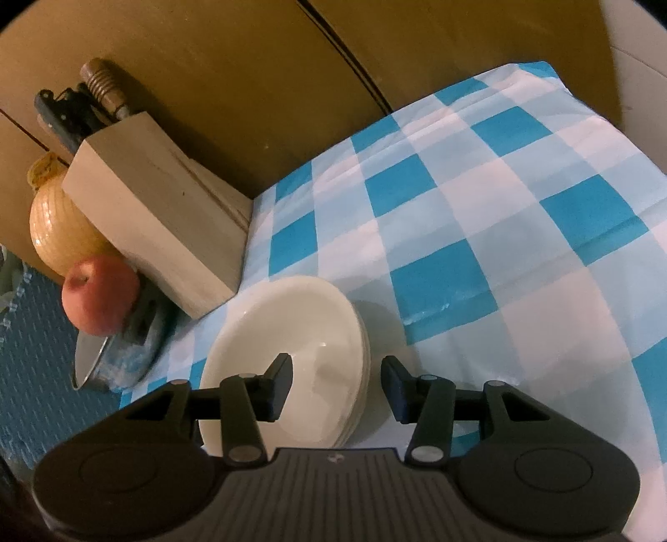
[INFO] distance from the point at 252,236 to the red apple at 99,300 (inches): 7.2
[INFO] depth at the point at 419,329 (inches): 6.8
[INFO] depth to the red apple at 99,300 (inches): 8.6
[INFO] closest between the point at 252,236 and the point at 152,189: point at 152,189
